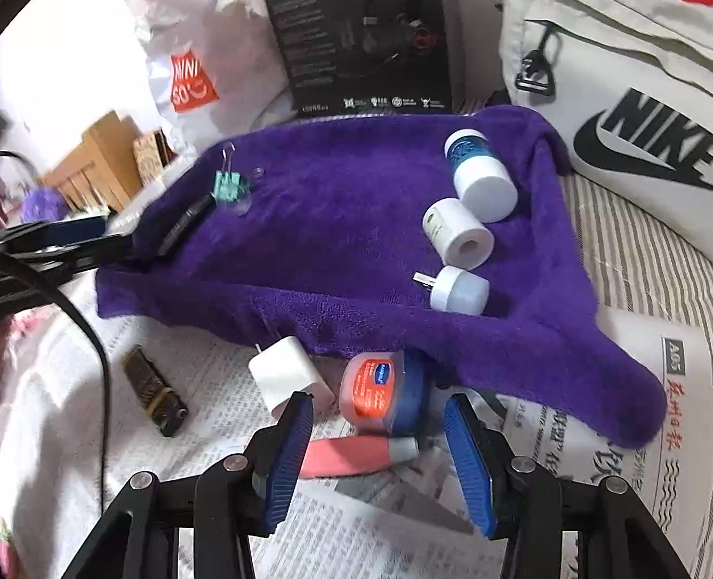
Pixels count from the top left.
Operator: Is pixel (142, 169) at a shallower depth than pixel (164, 437)?
Robot: no
Operator: Of pixel (237, 464) and pixel (352, 418), which lies nearer to the camera?
Robot: pixel (237, 464)
Operator: Is pixel (607, 424) further away from the camera than pixel (287, 284)?
Robot: no
Operator: How far is pixel (375, 553) from where the picture was taken?
Robot: 97mm
